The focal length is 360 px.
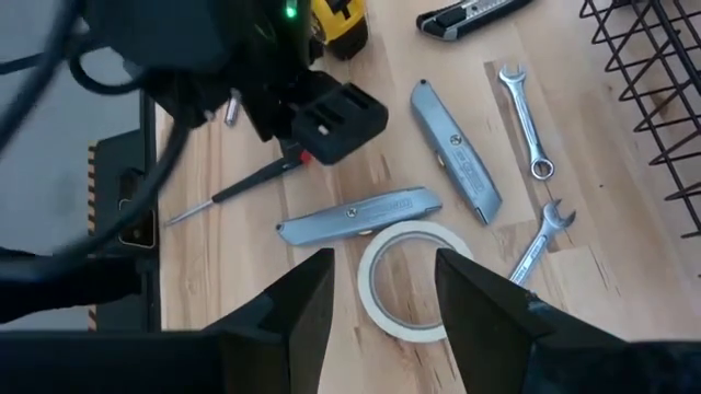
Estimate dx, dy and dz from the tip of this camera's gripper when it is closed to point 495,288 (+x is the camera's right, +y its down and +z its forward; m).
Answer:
(0.021, 0.001, -0.033)

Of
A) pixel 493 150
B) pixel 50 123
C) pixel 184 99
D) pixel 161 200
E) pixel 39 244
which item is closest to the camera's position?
pixel 184 99

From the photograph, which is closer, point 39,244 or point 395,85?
point 395,85

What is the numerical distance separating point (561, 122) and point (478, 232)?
0.133 meters

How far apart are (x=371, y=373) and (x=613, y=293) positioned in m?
0.208

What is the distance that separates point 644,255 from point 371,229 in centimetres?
22.6

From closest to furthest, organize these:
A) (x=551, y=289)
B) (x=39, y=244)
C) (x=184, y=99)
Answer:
(x=184, y=99) < (x=551, y=289) < (x=39, y=244)

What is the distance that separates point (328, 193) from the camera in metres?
0.346

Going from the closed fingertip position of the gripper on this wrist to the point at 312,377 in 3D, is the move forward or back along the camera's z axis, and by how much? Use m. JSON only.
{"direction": "back", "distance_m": 0.034}

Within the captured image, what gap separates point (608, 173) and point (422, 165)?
0.162 metres

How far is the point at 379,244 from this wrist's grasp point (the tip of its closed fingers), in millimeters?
203

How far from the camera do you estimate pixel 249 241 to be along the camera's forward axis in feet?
1.133

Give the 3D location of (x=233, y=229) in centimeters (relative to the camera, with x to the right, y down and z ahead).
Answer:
(-11.8, 3.0, 35.1)

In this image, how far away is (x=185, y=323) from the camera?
0.333m

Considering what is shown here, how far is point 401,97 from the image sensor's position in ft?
1.185

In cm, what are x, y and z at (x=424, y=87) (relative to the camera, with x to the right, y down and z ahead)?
(7.0, -10.8, 34.2)

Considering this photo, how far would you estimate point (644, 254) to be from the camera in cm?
28.8

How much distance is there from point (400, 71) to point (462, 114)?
0.264 feet

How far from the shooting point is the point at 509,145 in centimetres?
33.1

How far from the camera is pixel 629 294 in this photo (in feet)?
0.924

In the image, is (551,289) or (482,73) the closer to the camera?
(551,289)

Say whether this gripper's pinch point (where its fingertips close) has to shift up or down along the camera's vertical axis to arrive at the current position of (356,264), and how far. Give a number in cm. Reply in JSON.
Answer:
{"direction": "down", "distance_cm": 4.1}

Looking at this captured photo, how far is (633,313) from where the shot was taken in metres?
0.278

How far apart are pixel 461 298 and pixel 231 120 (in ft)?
1.158

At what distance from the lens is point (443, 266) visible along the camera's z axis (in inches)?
3.85

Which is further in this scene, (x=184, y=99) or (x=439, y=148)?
(x=439, y=148)

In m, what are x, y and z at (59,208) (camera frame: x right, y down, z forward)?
(-1.206, 0.040, 1.443)
